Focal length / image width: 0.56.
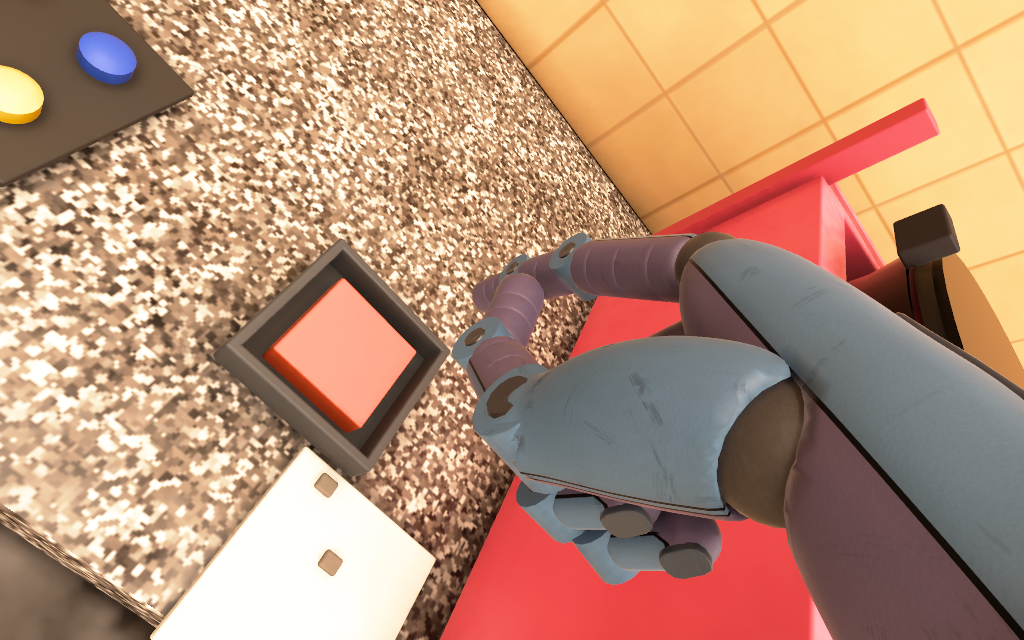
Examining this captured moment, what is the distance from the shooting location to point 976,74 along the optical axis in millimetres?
546

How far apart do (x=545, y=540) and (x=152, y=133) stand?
356 millimetres

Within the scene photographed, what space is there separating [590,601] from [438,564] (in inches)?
5.41

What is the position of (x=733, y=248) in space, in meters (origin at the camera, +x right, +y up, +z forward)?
(0.045, 0.014, 0.118)

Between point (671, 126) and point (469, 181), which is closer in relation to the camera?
point (469, 181)

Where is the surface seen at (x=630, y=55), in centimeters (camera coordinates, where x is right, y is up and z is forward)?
(13.3, 29.6, 65.1)

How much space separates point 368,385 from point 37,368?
170 millimetres

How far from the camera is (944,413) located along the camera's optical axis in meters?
0.067

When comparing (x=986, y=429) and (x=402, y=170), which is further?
(x=402, y=170)

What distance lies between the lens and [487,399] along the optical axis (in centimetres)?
13.0

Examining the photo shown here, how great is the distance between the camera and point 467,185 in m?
0.558

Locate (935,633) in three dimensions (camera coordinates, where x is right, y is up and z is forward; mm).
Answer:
(41, -30, 56)

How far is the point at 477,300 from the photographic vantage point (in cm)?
22.5

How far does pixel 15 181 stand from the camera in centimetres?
30.8

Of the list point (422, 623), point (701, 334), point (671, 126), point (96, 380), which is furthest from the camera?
point (671, 126)

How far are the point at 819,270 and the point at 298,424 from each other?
0.318 meters

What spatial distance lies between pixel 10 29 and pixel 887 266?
1.833 feet

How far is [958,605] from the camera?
2.18 inches

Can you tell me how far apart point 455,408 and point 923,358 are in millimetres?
401

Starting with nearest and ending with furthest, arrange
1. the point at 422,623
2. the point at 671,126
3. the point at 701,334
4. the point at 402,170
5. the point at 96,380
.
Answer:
the point at 701,334, the point at 96,380, the point at 422,623, the point at 402,170, the point at 671,126

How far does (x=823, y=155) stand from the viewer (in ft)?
1.563

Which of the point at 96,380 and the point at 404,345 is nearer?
the point at 96,380

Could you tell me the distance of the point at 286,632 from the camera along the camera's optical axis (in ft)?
1.042
